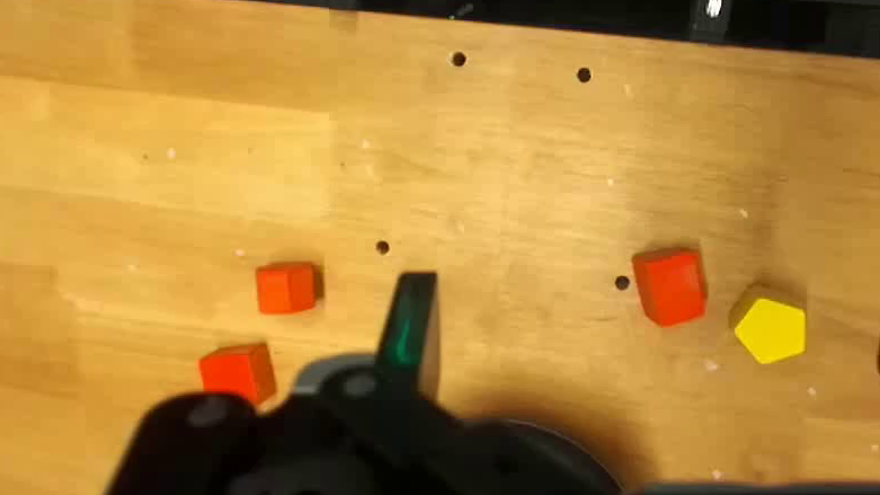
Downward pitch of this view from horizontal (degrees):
71
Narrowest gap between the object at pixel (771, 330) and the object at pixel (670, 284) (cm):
2
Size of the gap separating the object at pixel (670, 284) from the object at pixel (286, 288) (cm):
20
